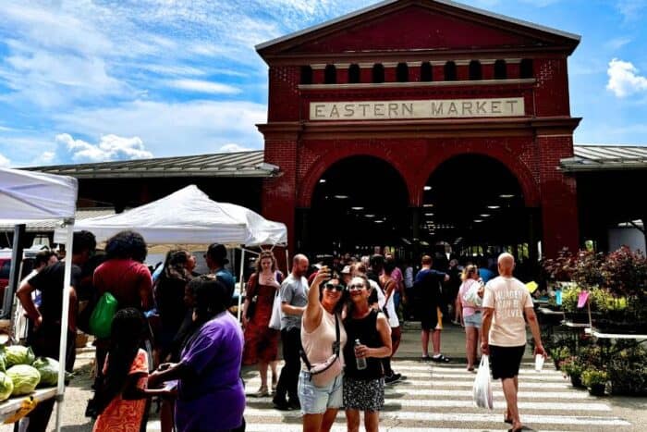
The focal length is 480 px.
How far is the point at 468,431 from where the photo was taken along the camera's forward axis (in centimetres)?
538

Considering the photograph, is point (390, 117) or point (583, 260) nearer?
point (583, 260)

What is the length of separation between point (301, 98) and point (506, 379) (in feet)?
39.2

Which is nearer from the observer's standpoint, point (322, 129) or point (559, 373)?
point (559, 373)

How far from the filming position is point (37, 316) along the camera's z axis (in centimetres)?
488

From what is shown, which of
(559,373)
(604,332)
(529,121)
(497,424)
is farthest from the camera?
(529,121)

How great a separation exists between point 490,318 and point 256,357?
3.19 m

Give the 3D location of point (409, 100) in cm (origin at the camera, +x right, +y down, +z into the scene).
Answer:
(272, -363, 1505)

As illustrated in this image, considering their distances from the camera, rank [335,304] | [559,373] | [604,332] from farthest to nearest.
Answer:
[559,373] > [604,332] > [335,304]

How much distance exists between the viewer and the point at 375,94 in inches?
597

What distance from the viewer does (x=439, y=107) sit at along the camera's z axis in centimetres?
1493

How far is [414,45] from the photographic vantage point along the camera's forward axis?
15.5m

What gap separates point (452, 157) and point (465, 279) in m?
6.83

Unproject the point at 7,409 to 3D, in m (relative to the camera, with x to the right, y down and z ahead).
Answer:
(-1.97, 1.20, 2.98)

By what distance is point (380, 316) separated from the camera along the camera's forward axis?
165 inches

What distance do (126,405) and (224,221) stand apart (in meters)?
4.47

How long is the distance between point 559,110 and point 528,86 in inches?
46.9

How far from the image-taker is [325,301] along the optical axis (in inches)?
157

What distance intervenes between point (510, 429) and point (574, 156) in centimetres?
1138

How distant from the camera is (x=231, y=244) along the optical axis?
7.98m

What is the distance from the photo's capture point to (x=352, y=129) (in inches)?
590

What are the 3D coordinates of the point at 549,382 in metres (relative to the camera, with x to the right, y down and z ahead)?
(3.62, 2.66, 7.66)
